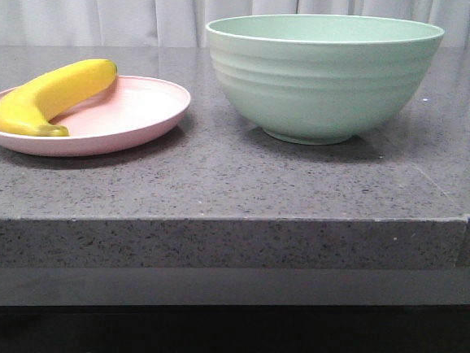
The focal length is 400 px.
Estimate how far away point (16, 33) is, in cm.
83.2
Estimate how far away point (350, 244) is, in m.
0.257
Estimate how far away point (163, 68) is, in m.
0.851
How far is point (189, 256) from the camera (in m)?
0.261
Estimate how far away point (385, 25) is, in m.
0.402
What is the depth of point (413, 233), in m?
0.252
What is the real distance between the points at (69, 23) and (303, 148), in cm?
67.2
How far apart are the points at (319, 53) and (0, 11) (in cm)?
76.7
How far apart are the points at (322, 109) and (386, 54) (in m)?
0.055
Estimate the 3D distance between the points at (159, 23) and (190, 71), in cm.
11.4
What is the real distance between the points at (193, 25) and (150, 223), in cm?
65.9
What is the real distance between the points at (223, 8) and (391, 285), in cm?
65.5
